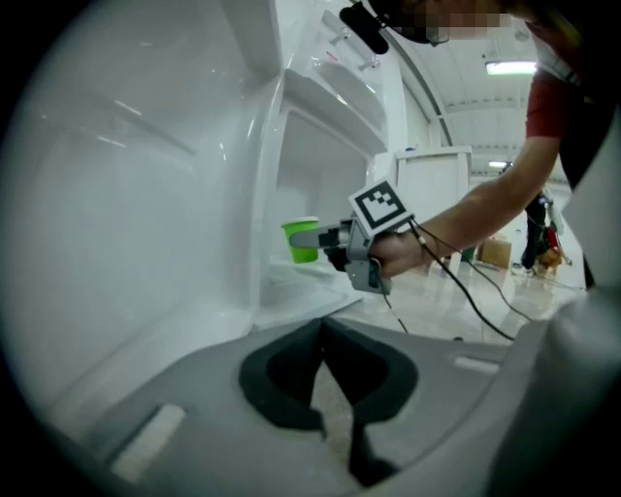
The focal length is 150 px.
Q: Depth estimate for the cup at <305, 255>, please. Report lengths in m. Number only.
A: 0.257
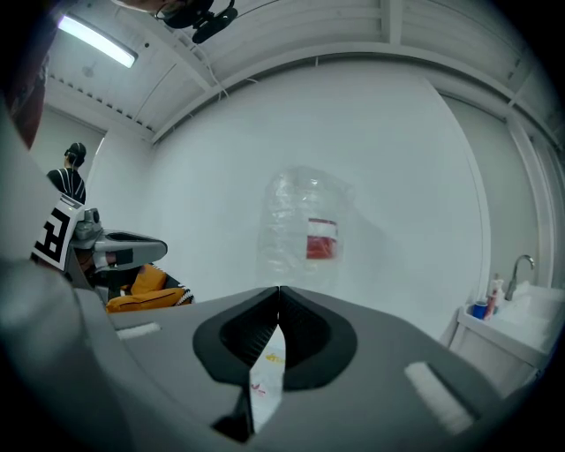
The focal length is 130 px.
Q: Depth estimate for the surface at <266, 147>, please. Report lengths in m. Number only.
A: 0.812
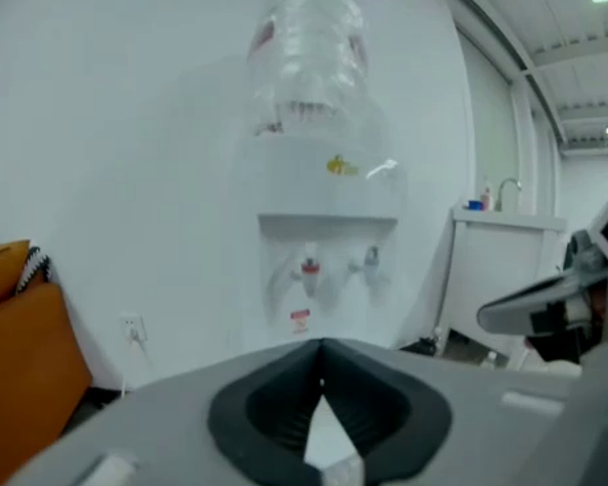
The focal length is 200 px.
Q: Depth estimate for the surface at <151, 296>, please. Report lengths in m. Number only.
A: 0.511
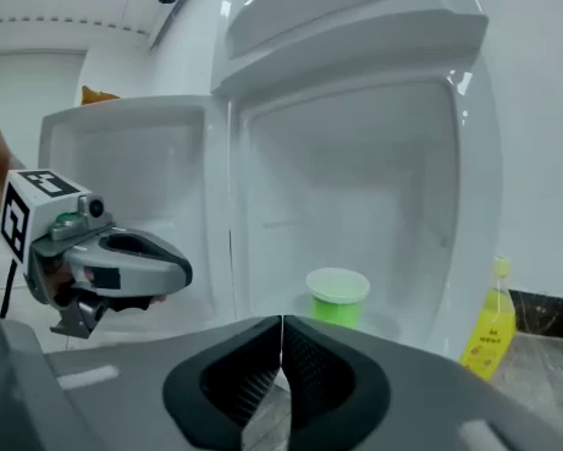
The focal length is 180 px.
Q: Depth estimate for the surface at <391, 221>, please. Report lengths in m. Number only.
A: 0.277
